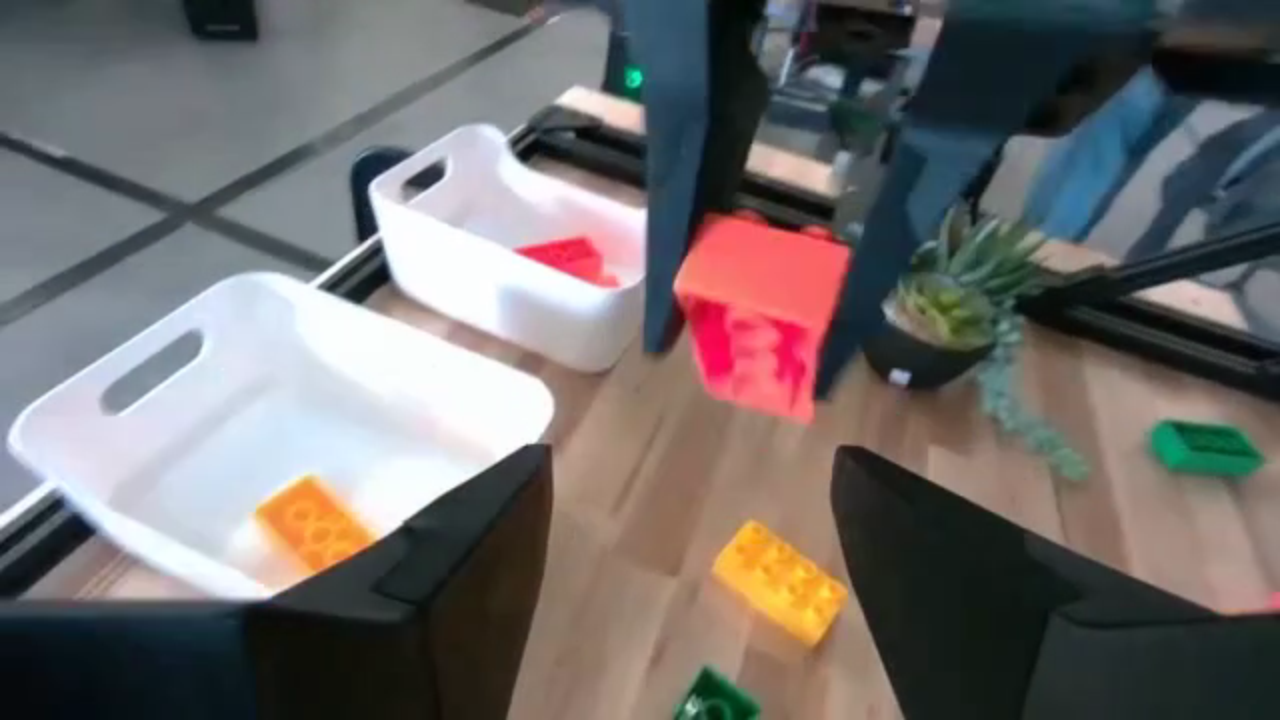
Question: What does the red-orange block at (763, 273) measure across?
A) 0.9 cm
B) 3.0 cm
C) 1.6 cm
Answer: B

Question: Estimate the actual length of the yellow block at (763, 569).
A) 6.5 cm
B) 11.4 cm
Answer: A

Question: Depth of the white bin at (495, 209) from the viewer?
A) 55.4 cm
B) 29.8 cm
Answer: A

